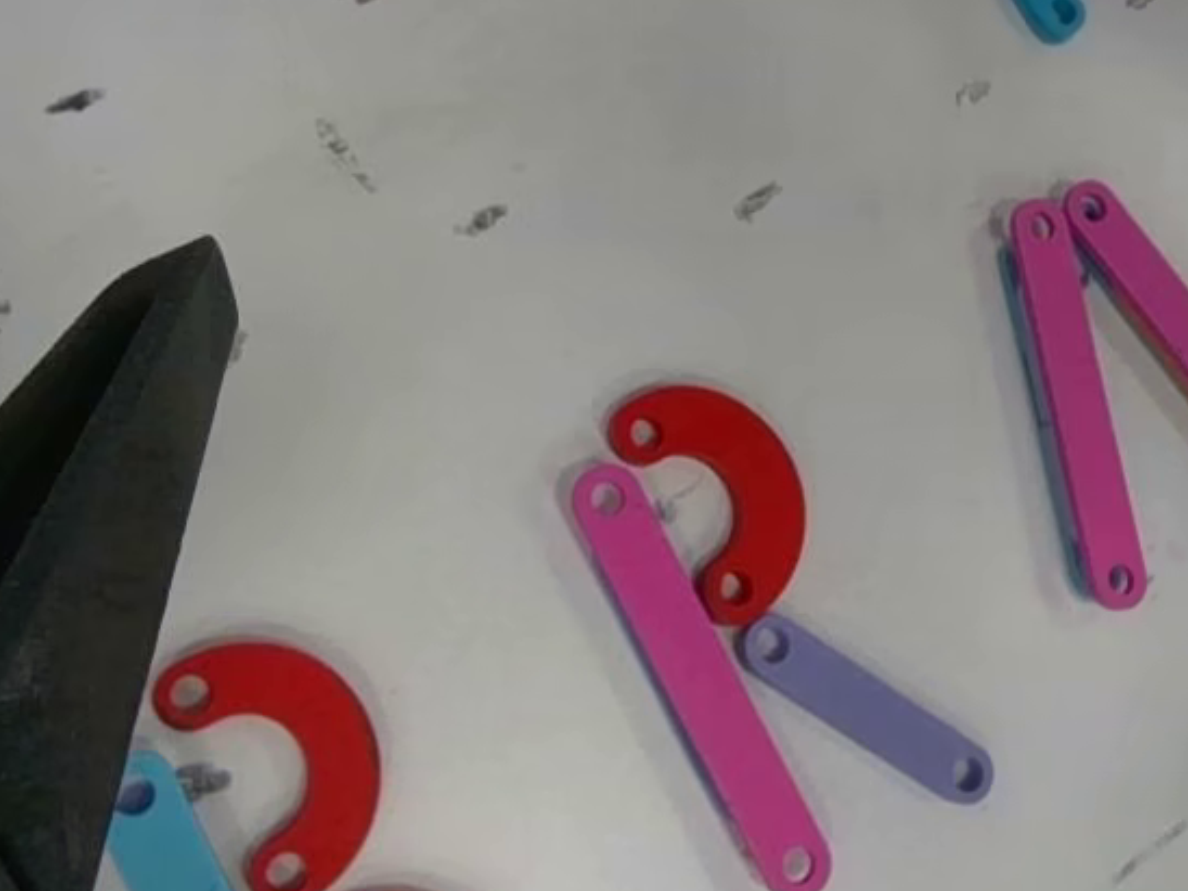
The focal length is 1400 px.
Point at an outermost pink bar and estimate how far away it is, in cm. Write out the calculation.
Pixel: (1039, 239)
Edges: (1032, 203), (1120, 608)
Size in the image = sqrt((1120 - 1032)**2 + (608 - 203)**2) = 414 px
True size ~ 13.1 cm
Depth = focal length * true size / size in the image = 1400 * 13.1 / 414 = 44.3 cm
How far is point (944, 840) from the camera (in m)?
0.41
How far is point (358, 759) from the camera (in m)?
0.35
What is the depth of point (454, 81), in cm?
41.0
